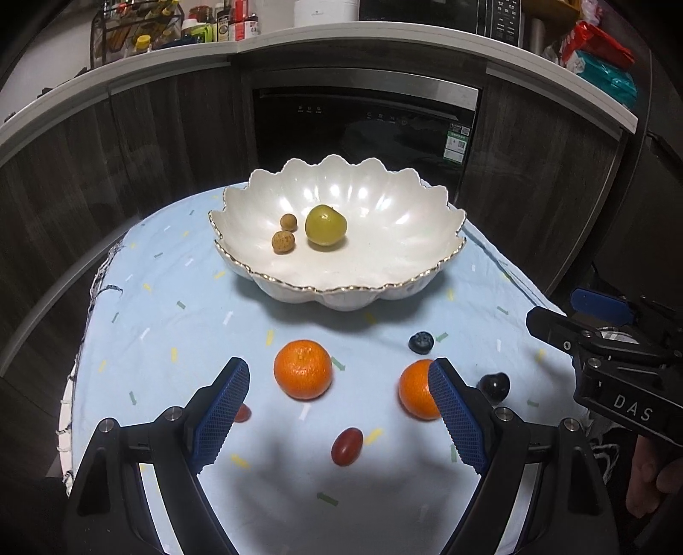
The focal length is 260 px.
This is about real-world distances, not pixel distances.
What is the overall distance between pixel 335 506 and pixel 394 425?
75 mm

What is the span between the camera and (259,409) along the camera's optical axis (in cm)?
18.1

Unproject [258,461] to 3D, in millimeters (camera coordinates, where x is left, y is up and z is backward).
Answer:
(56, -122, -151)

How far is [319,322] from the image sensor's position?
0.787ft

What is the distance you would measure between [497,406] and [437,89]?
536 millimetres

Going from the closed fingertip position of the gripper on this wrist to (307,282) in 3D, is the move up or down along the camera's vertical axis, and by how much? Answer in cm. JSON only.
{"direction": "up", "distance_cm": 4.3}

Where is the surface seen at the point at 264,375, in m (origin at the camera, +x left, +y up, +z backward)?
(0.061, -0.070, -0.202)

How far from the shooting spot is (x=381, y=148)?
0.533 meters

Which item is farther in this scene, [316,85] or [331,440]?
[316,85]

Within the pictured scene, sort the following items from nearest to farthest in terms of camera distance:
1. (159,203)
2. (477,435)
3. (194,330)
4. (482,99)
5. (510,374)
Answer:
(477,435), (510,374), (194,330), (482,99), (159,203)

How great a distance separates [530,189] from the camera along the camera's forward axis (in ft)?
1.330

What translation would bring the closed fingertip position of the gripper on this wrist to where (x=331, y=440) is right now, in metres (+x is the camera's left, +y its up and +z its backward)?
(0.005, -0.073, -0.037)

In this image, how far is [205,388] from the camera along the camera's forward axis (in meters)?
0.082

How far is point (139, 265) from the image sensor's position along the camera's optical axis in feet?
0.935

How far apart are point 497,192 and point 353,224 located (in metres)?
0.357

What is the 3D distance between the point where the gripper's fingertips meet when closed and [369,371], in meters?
0.087

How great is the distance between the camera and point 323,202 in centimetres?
37.1

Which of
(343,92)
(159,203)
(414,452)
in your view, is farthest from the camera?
(159,203)

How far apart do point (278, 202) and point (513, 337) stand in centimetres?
34.1

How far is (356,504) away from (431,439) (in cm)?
7.3

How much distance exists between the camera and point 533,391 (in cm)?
18.2

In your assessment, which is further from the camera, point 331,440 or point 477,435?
point 331,440

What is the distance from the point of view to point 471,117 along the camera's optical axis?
1.256 ft

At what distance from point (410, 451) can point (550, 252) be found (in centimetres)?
56.8

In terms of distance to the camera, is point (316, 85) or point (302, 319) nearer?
point (302, 319)

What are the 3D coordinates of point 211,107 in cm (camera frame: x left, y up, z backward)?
(34.0, 49.3, -51.7)

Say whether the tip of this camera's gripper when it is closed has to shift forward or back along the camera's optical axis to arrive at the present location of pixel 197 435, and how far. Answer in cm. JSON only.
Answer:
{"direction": "back", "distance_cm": 6.9}
